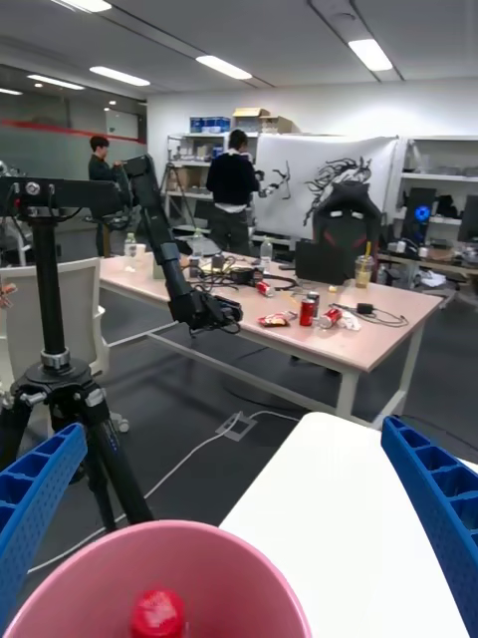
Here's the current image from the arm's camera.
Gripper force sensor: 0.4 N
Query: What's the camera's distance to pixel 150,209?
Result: 0.60 m.
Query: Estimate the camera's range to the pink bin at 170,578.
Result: 0.28 m.
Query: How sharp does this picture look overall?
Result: Somewhat soft and grainy
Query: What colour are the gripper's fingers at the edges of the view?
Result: The gripper's fingers are blue.
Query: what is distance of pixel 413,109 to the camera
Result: 5.75 m.
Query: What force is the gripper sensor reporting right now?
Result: The gripper force sensor reads 0.4 N.
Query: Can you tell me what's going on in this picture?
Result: A gripper is held over a pink container with a red object in it, in a lab-like room with a robotic arm on a stand, a cluttered table and two people in the background.
